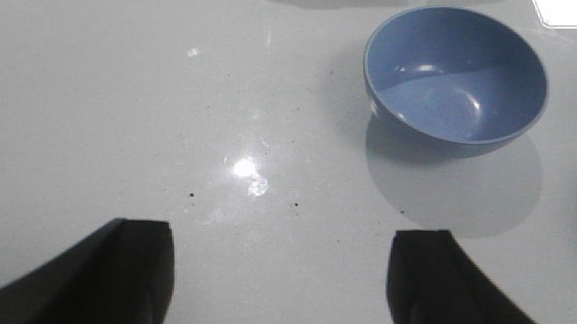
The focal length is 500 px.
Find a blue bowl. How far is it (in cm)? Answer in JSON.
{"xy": [455, 80], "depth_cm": 42.8}
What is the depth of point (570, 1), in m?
0.497
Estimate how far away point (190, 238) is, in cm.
35.2
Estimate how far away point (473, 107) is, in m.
0.417
